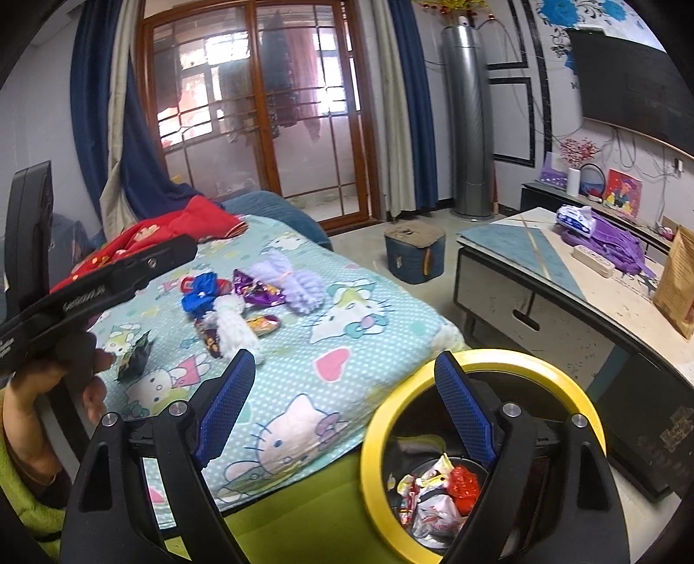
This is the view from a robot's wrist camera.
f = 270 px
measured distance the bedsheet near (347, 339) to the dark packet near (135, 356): 0.26 m
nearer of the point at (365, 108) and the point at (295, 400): the point at (295, 400)
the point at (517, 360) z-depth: 0.27 m
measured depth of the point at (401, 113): 1.68 m
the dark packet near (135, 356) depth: 0.24 m
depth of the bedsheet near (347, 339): 0.26 m
